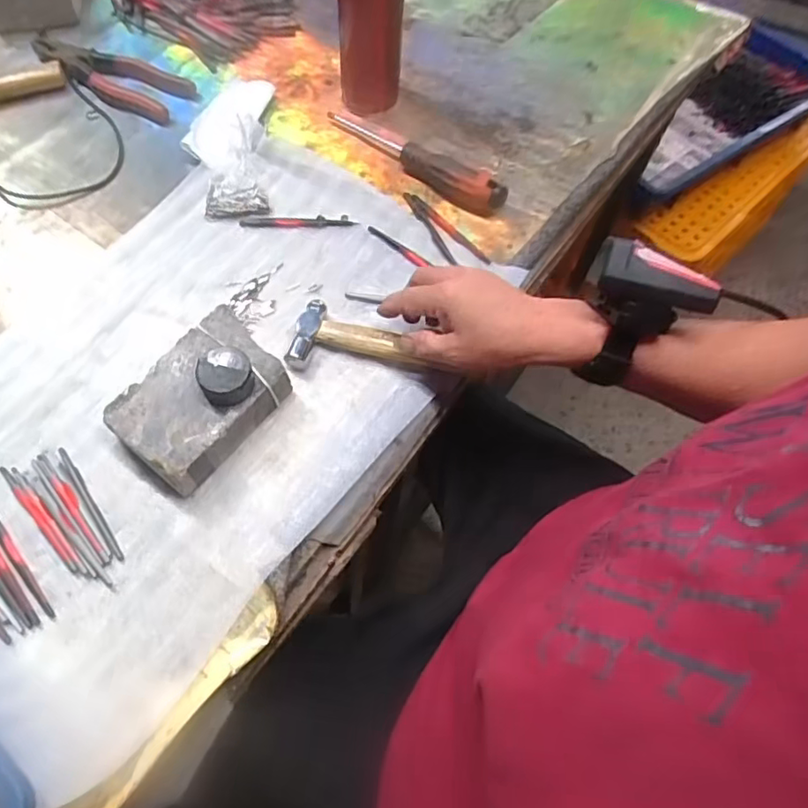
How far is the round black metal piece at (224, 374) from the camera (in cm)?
41.8
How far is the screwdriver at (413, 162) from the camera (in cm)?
55.2
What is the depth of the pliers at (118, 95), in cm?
64.2
